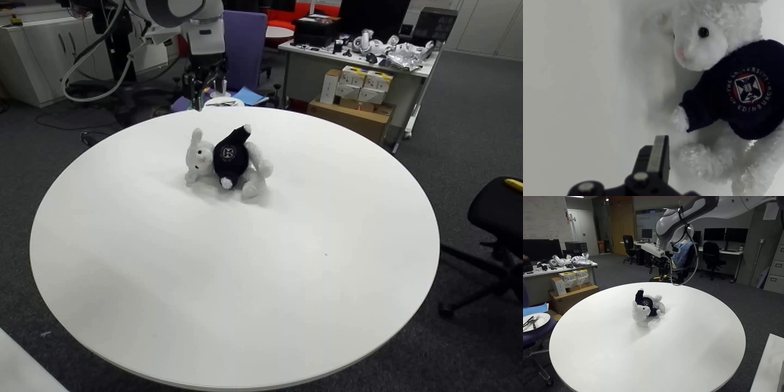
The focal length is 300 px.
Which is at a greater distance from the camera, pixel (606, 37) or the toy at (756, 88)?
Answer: Pixel (606, 37), I'd say.
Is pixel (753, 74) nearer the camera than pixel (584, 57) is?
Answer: Yes.
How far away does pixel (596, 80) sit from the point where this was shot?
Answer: About 42.4 centimetres.
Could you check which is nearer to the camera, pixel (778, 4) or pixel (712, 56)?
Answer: Pixel (712, 56) is nearer.
